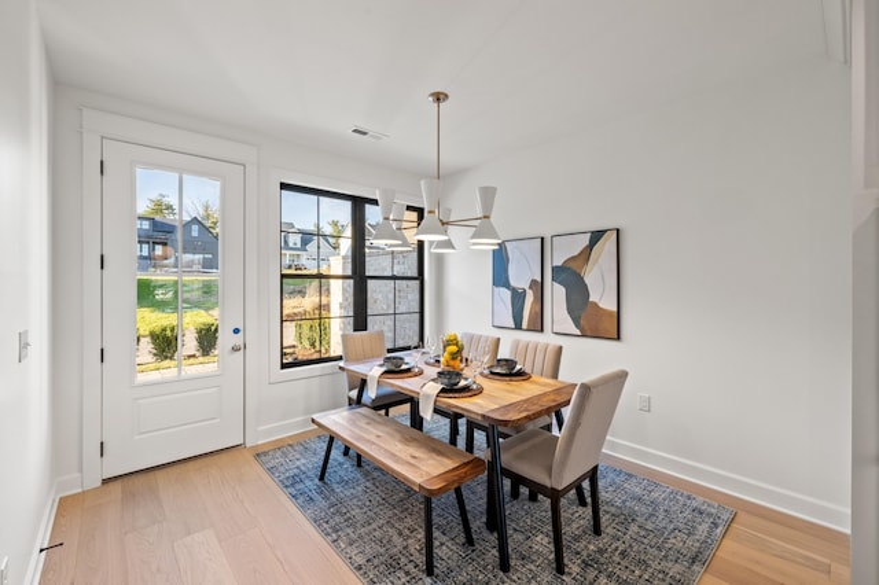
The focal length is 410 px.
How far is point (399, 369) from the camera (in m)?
2.805
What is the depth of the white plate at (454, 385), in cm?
240.2
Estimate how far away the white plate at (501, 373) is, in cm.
272.3
